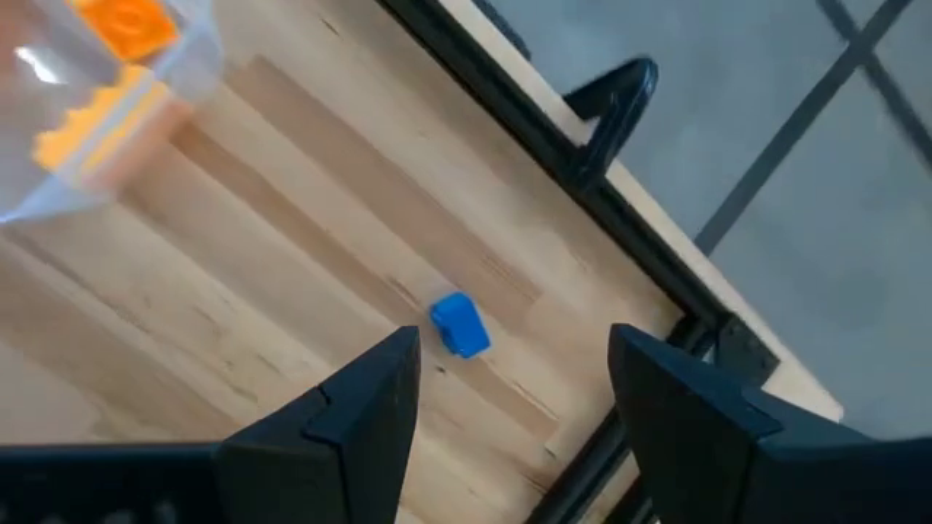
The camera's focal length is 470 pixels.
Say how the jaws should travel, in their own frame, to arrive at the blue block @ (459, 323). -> left 0.7 inches; down 3.0 inches; forward 6.0 inches
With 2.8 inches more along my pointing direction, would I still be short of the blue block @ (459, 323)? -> yes
